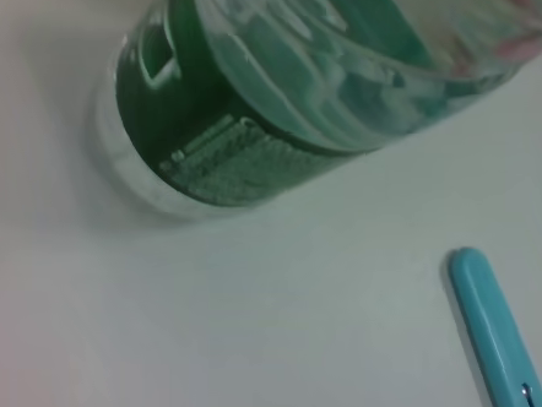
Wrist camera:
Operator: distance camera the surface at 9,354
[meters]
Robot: 0.189 meters
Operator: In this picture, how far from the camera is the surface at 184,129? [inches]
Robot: 6.4 inches
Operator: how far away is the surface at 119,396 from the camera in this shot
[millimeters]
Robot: 198 millimeters
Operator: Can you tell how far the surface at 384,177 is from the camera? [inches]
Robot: 10.1 inches
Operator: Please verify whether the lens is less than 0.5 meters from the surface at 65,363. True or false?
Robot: true
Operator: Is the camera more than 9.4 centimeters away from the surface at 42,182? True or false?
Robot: true
